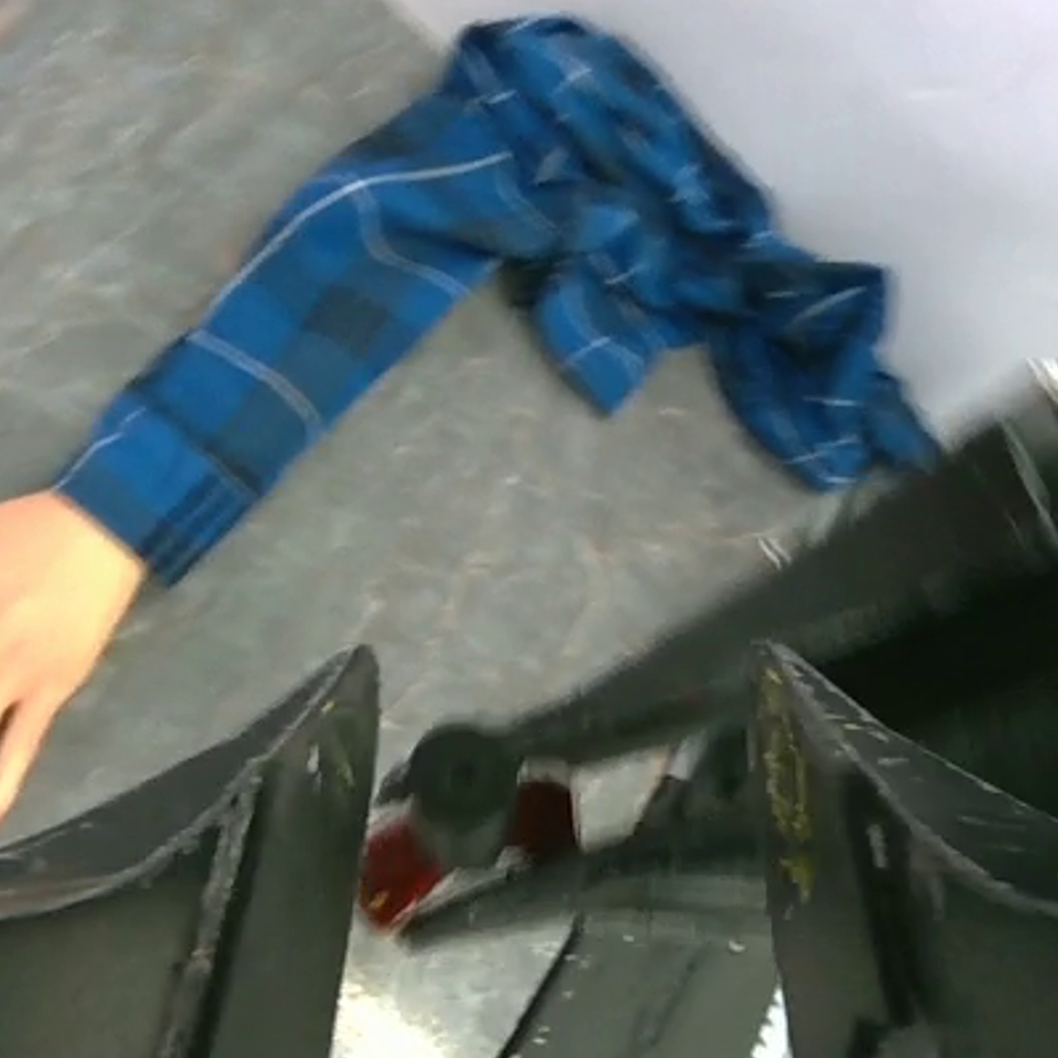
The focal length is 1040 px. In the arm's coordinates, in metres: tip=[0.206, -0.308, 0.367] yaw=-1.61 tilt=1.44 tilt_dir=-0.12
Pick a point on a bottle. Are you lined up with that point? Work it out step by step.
Bottle: at (407, 865)
Spot straight below the gripper: (161, 984)
Gap right in the image ≈ -0.009 m (as if seen from straight overhead; perspective puts the point's pixel right of the landing spot)
Gap up in the image ≈ -0.021 m (as if seen from straight overhead; perspective puts the point's pixel above the landing spot)
Image right, in the arm's axes = (cos(yaw), sin(yaw)) = (cos(-1.61), sin(-1.61)) = (-0.039, -0.999)
Image up, in the arm's axes = (-sin(yaw), cos(yaw)) = (0.999, -0.039)
Move = gap right · image right + gap up · image up = -0.009 · (-0.039, -0.999) + (-0.021) · (0.999, -0.039) = (-0.021, 0.010) m
Goal = tip + move = (0.206, -0.308) + (-0.021, 0.010) = (0.185, -0.298) m
Length of the move = √((-0.021)² + 0.010²) = 0.023 m
Lined up (within 0.02 m)? 0.023 ≥ 0.02, so no
